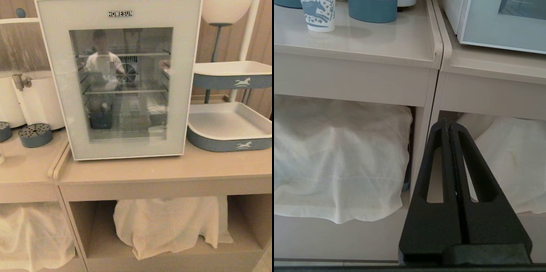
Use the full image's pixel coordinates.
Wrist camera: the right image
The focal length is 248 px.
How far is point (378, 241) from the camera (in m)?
0.88
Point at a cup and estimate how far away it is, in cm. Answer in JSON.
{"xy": [318, 15], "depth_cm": 46.2}
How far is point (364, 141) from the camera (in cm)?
71.4
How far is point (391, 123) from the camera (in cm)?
75.7
